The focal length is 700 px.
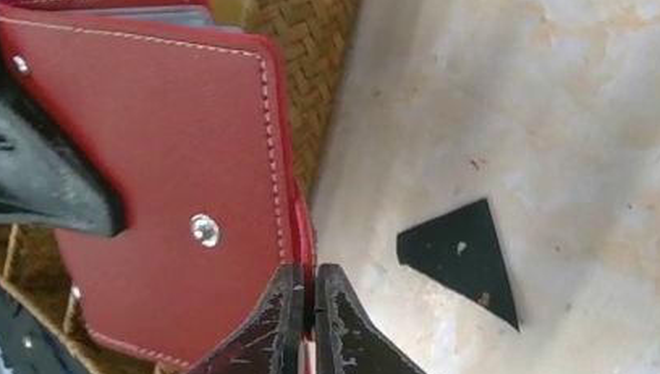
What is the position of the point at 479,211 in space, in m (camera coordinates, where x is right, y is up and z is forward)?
(0.056, -0.009, 0.262)

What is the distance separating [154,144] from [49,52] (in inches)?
1.38

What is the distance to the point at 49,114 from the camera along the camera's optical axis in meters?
0.183

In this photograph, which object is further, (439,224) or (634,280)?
(439,224)

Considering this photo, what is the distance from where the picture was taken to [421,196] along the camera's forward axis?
0.283 metres

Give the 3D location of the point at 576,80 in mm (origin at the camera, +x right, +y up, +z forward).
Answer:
(85, 37, 241)

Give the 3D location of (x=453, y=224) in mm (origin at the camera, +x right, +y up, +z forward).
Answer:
(48, -14, 270)

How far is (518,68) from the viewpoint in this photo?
0.844 feet

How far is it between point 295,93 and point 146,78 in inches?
5.63

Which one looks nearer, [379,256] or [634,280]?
[634,280]

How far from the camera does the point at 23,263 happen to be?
16.18 inches

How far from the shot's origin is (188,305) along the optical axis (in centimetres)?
19.0

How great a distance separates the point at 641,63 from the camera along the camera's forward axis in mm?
226

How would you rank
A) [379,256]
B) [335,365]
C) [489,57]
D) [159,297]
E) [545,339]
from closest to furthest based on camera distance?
[335,365], [159,297], [545,339], [489,57], [379,256]

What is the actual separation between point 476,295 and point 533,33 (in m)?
0.098

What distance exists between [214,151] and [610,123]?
0.459ft

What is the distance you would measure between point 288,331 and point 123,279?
10.8cm

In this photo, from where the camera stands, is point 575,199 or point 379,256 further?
point 379,256

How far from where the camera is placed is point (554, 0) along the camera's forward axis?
250mm

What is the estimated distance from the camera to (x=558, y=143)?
0.244 m

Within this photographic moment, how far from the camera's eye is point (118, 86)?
0.165 metres

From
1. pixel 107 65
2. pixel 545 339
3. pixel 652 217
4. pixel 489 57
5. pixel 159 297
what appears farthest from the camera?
pixel 489 57

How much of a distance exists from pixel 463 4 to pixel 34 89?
168mm
